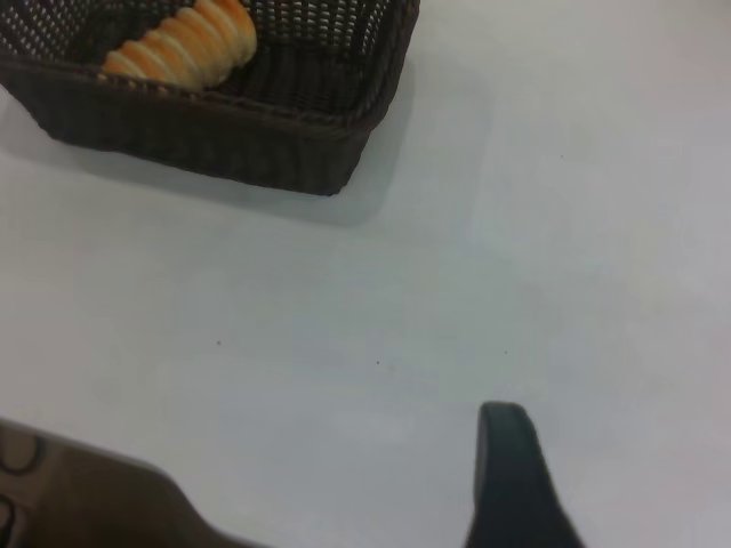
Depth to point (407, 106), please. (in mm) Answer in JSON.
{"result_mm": 570}
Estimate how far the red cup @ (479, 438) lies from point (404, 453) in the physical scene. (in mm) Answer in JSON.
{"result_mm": null}
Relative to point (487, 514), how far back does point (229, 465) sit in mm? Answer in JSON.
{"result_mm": 332}
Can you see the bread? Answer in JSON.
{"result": true}
